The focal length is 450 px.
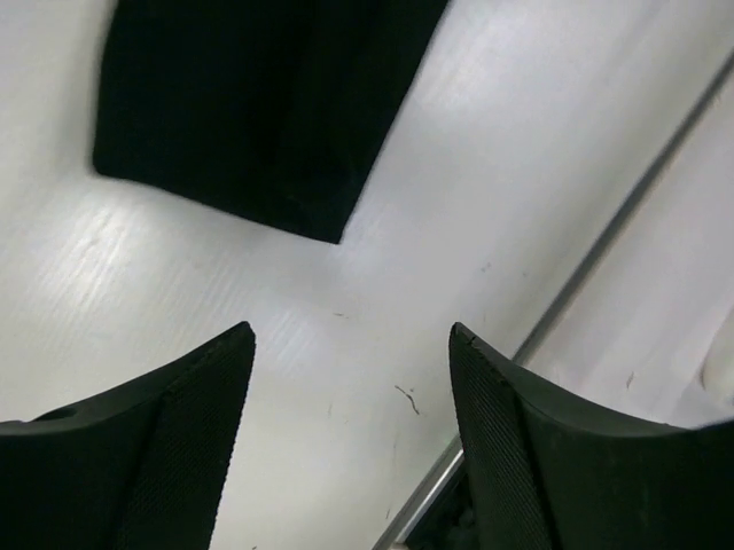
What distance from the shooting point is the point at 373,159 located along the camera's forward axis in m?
0.284

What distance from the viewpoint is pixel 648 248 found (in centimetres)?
40.1

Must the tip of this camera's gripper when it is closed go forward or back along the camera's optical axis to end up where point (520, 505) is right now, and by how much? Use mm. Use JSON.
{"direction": "back", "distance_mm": 72}

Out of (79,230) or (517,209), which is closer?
(79,230)

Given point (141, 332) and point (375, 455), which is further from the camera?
point (375, 455)

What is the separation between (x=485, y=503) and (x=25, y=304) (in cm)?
26.5

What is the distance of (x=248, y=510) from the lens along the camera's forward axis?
35.4 cm

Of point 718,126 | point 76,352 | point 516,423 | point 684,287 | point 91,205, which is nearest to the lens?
point 516,423

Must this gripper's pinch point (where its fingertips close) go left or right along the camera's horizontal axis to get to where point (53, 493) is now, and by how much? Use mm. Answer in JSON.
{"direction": "left", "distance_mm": 34}

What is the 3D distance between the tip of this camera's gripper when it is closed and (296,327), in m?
0.168

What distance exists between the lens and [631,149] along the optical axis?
1.185 ft

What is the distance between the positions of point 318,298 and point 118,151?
147mm

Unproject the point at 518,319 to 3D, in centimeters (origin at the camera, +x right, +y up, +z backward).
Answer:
(12.9, -3.4, -38.3)

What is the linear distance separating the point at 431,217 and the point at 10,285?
0.838 feet

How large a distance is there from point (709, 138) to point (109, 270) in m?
0.469

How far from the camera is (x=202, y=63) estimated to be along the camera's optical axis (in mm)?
230

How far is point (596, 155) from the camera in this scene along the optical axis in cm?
35.1

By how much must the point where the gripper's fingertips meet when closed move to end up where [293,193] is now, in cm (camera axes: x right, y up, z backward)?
(-3.8, 6.8, -12.1)

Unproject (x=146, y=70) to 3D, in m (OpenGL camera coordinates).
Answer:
(-0.110, 0.104, -0.223)

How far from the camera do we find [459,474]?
41.5 cm

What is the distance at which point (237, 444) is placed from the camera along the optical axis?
1.079 feet

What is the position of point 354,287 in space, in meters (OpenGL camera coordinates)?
(-0.008, -0.005, -0.316)

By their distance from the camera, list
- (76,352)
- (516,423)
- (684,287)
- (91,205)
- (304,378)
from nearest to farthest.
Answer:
(516,423) < (91,205) < (76,352) < (304,378) < (684,287)

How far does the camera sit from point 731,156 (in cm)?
39.7

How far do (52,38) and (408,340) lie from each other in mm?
280

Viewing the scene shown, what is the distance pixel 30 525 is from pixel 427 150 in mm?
282

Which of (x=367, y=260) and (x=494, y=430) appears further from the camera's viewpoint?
(x=367, y=260)
